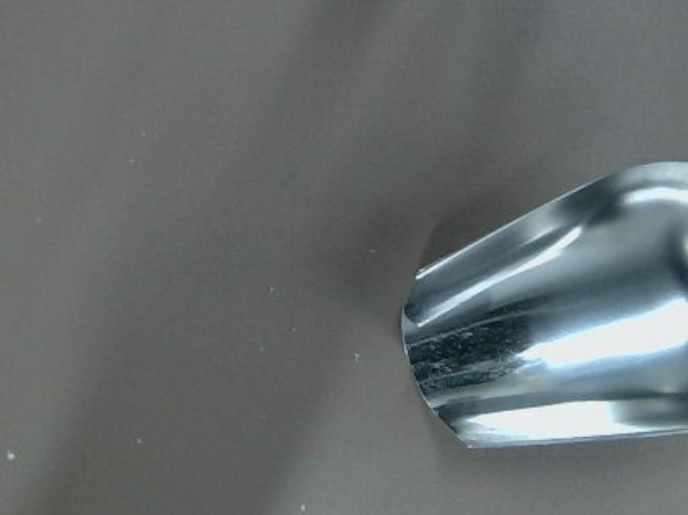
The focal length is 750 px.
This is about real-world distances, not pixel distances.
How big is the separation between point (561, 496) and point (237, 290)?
15.0 centimetres

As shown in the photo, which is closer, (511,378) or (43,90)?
(511,378)

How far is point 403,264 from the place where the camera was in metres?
0.30

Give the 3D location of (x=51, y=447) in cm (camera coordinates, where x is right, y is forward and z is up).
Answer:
(-11.4, 30.3, -7.4)

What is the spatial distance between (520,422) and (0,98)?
0.795 ft

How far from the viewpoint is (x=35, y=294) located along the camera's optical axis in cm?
30.6

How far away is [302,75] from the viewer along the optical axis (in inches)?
11.97

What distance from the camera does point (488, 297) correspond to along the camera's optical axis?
0.28 meters

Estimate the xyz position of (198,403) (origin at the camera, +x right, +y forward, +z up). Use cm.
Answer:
(-5.7, 30.1, -5.7)

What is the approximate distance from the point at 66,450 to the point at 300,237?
12.4cm

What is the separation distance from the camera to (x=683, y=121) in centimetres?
29.6

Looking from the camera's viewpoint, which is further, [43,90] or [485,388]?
[43,90]

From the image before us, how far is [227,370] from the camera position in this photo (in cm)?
30.1

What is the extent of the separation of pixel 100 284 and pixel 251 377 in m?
0.07

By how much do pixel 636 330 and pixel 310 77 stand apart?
0.16 m

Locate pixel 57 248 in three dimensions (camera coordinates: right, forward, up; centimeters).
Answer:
(-11.4, 30.6, 0.4)

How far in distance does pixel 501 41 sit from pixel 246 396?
0.17 m

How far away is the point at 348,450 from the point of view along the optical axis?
0.974 ft

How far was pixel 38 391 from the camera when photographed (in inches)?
11.98

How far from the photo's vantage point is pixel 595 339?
277 mm
